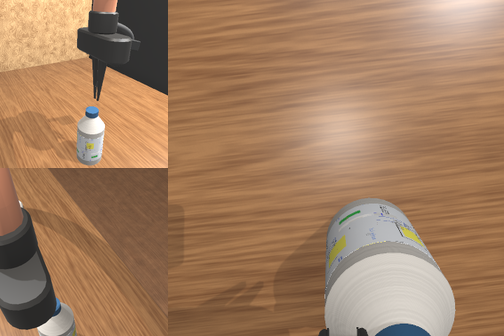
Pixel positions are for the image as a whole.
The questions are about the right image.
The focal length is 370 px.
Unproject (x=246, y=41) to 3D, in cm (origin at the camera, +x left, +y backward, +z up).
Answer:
(6.0, -25.3, 8.5)

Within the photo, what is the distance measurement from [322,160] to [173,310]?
0.167 meters

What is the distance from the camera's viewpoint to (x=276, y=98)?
0.260 metres

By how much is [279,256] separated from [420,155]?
5.13 inches

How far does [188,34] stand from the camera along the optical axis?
25.1cm

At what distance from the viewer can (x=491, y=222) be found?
0.279 m

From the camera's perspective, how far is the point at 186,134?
26.3 centimetres

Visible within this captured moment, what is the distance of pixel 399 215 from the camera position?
0.247 m

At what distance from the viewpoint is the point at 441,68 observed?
0.258 metres

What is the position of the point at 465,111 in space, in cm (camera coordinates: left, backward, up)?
(-9.2, -26.4, 4.0)

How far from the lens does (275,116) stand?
10.32 inches

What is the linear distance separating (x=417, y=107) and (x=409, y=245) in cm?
11.2

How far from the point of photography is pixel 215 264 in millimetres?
282
